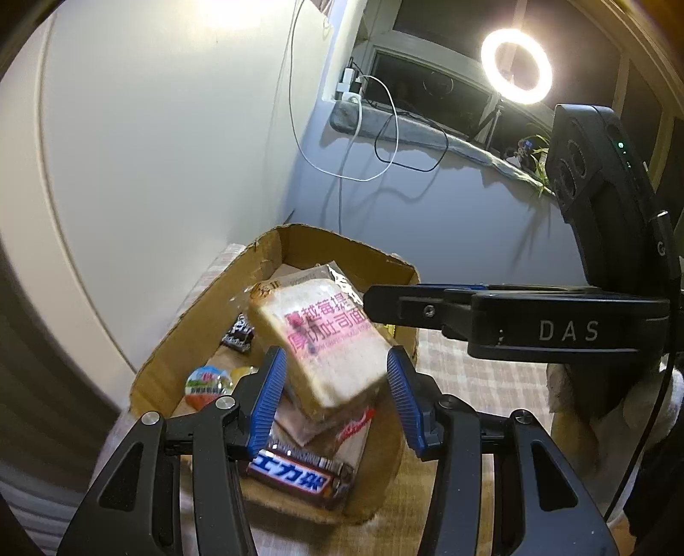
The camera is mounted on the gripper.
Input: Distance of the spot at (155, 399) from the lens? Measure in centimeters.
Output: Depth: 14.2 cm.
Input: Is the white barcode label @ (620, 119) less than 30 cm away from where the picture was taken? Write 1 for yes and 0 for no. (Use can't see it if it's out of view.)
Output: can't see it
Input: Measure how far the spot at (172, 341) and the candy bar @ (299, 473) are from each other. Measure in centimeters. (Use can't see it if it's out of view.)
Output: About 12.8 cm, straight-line.
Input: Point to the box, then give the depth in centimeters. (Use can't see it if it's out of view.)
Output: (205, 308), 19.6 cm
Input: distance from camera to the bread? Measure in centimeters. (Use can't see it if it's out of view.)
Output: The depth is 17.9 cm.
